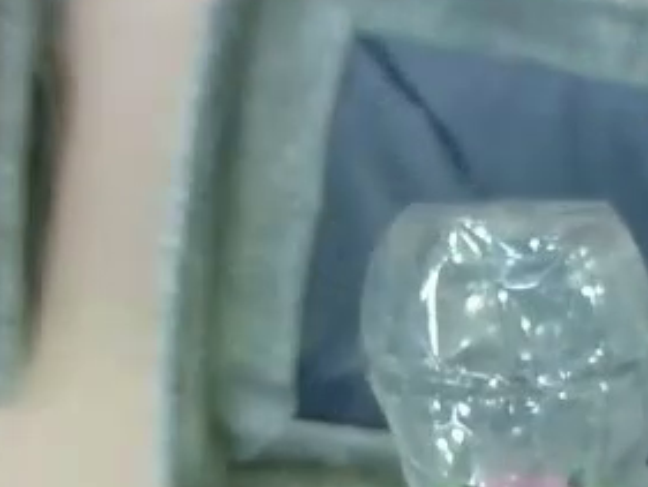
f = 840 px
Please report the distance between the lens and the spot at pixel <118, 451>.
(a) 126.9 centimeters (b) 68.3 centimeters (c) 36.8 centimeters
c
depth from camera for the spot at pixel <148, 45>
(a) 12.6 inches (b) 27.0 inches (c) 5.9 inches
a
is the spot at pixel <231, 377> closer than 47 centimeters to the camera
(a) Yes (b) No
a
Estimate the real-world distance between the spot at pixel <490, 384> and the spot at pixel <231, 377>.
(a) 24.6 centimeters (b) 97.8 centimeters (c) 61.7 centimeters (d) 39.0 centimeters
a
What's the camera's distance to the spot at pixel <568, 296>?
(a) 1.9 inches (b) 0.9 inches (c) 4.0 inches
c
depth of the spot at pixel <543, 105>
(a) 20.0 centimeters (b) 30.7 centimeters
b
